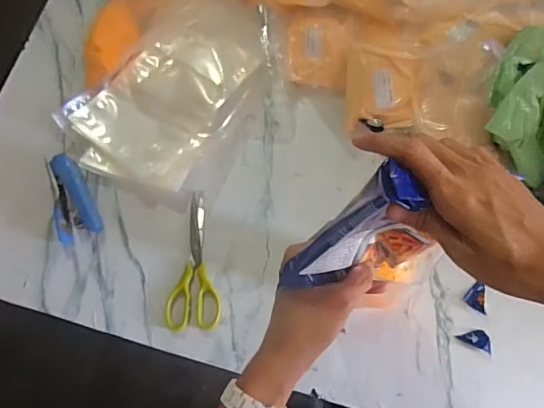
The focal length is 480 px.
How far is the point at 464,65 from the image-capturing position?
2.020 feet

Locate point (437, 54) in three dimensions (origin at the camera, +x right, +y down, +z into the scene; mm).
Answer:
(223, -202, 633)

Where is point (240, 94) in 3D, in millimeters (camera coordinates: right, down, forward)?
(-46, -161, 708)

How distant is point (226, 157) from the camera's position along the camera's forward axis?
0.689m

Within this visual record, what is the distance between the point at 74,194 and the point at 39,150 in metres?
0.083

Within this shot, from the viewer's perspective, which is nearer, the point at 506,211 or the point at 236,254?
the point at 506,211

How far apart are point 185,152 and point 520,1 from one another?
1.730 feet

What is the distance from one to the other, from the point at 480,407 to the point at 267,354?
0.376 m

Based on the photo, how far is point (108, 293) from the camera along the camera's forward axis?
0.648 metres

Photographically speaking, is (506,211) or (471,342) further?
(471,342)

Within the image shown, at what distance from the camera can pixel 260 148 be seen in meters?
0.688

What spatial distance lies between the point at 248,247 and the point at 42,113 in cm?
34.1

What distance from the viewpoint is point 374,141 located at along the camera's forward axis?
0.302m

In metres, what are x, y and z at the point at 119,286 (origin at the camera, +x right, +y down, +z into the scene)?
(-0.198, 0.108, 0.648)

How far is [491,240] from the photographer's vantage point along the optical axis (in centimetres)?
26.6

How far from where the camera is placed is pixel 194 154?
2.263 feet

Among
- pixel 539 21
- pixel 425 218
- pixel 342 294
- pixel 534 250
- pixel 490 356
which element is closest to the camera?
pixel 534 250

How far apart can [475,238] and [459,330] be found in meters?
0.379

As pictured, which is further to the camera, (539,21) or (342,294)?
(539,21)

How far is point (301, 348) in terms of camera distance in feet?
1.100

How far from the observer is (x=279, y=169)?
0.678 metres

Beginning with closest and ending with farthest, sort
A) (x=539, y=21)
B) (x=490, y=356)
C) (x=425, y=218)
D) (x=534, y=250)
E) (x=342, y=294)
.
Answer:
1. (x=534, y=250)
2. (x=425, y=218)
3. (x=342, y=294)
4. (x=490, y=356)
5. (x=539, y=21)

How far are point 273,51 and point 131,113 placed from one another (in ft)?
0.725
